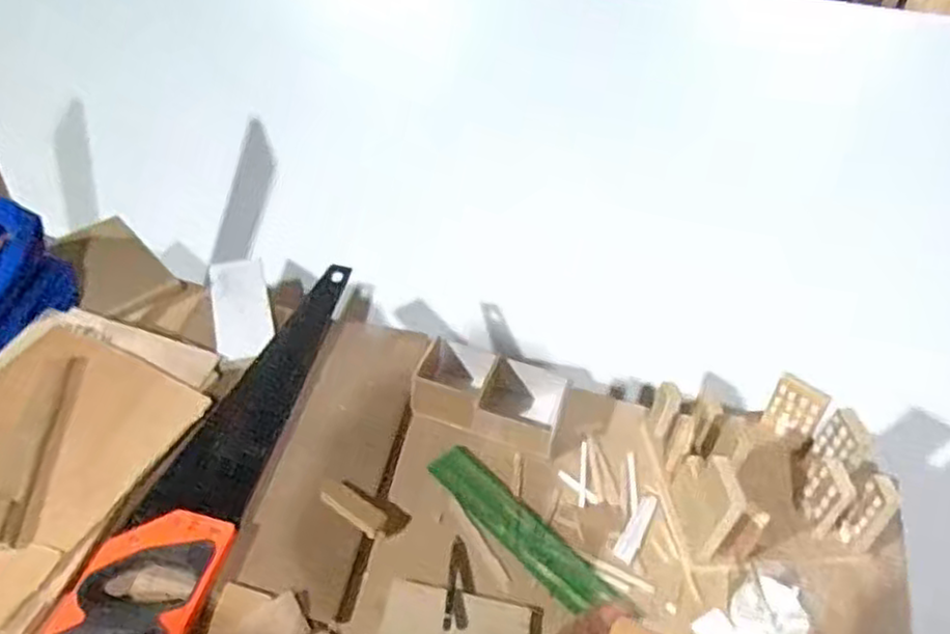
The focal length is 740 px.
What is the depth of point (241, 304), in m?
0.92
